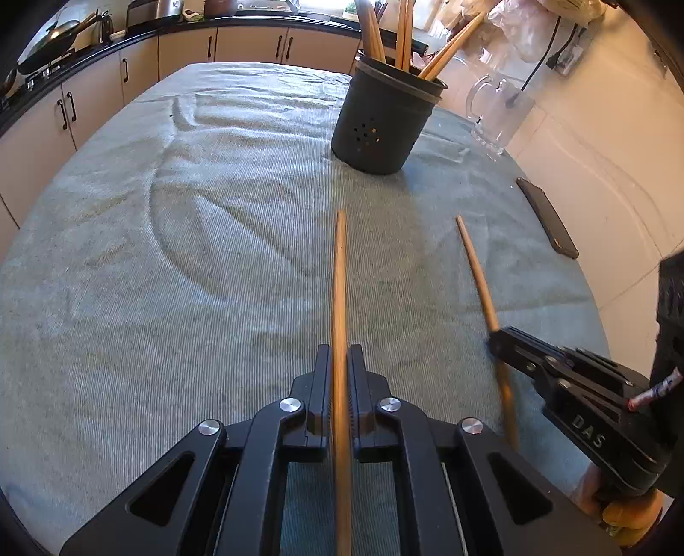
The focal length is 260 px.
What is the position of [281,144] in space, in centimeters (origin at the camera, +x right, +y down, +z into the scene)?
(-5.4, -12.9, 21.3)

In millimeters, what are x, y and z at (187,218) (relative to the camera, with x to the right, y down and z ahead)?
(-100, -43, 147)

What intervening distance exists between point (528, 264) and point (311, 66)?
1407 millimetres

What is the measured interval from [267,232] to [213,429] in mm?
122

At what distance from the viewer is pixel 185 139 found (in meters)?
0.188

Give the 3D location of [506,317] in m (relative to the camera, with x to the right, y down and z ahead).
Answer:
(0.134, 0.026, 0.181)

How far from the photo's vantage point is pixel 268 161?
0.196m

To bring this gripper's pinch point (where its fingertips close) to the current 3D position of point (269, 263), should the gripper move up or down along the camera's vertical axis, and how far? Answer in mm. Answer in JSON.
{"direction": "up", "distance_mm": 47}

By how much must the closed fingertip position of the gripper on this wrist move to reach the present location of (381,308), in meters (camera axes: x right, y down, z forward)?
(0.025, -0.021, 0.023)

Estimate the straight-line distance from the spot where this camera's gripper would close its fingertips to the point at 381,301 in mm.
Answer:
43

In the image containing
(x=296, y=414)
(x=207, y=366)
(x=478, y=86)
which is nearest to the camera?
(x=296, y=414)

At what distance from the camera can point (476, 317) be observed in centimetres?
17.2

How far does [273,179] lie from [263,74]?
1.036 feet

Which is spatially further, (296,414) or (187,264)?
(187,264)

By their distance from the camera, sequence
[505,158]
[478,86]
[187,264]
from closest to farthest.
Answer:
[187,264] → [478,86] → [505,158]

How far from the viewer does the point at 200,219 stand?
5.88 inches

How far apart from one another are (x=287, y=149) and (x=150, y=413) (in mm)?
223

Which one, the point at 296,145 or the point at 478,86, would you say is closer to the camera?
the point at 296,145

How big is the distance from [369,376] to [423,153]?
285mm

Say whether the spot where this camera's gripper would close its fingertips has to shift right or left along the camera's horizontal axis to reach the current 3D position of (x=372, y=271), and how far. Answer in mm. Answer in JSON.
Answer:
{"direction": "right", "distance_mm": 21}

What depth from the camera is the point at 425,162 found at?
0.270 metres

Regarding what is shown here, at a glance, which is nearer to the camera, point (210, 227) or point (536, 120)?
point (210, 227)

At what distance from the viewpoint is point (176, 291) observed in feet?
0.402

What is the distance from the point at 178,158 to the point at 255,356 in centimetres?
17.9

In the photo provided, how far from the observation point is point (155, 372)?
0.321 feet

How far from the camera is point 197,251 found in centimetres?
13.8

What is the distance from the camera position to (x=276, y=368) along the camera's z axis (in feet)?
0.391
